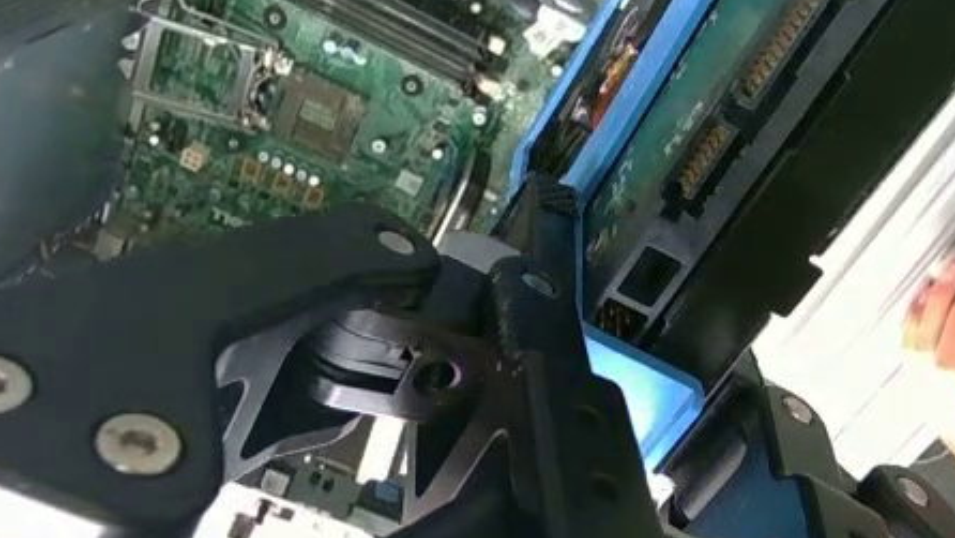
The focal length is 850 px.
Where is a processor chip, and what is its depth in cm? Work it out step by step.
Pixel: (320, 116)
Edge pixels: (282, 99), (354, 132)
Apparent size = √((354 − 282)² + (132 − 99)²) = 79 px
Real size ≈ 4.1 cm
Distance = focal length × real size ÷ apparent size = 850 × 4.1 ÷ 79 = 44.1 cm
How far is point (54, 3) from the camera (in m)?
0.36
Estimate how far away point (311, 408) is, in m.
0.10
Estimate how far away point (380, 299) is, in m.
0.10
